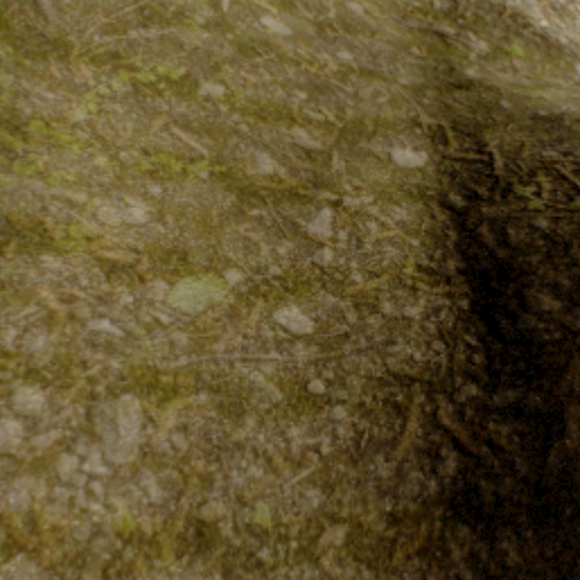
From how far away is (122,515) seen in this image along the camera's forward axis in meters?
14.9

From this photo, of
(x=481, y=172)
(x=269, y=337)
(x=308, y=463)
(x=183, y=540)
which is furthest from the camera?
(x=481, y=172)

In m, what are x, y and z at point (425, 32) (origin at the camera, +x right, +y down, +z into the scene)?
(5.52, -10.34, 28.18)

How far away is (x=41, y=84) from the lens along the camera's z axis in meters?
18.8

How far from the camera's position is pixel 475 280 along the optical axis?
61.6 ft

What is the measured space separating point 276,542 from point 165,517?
235 centimetres

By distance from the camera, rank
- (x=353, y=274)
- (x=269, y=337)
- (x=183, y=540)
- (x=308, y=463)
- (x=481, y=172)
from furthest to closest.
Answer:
(x=481, y=172) > (x=353, y=274) > (x=269, y=337) > (x=308, y=463) > (x=183, y=540)

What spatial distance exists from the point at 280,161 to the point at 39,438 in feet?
32.8

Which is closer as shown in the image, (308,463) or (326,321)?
(308,463)

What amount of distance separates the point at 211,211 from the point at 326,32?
10.4 metres

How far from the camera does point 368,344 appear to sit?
703 inches

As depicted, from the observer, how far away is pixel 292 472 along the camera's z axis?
53.0 feet

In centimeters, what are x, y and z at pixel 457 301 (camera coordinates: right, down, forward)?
(442, 27, 1847)

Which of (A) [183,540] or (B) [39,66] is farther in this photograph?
(B) [39,66]

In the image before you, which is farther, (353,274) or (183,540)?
(353,274)

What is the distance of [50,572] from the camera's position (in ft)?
46.1

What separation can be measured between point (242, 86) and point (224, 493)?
12.2 metres

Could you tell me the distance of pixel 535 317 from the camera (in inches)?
697

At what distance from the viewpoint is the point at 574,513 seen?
50.6 feet

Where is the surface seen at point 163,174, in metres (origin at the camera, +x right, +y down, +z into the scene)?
(-3.16, -3.01, 19.02)

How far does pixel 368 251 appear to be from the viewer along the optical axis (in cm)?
1935

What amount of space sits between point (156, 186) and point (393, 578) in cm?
1091

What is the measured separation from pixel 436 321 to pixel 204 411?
20.3 ft
